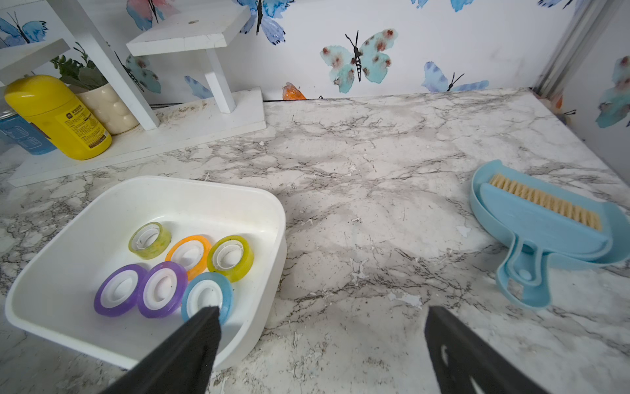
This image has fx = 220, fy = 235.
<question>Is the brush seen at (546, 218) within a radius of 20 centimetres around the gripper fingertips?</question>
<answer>Nope</answer>
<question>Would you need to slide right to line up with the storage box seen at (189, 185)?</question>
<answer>Nope</answer>
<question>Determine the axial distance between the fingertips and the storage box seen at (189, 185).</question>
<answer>It's 7.1 inches.</answer>
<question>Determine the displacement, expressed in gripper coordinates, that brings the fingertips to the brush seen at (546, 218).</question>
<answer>Move the gripper 9.7 inches right, 1.5 inches down and 5.6 inches forward.</answer>
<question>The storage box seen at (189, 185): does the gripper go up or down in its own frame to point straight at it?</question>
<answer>The gripper should go down.</answer>
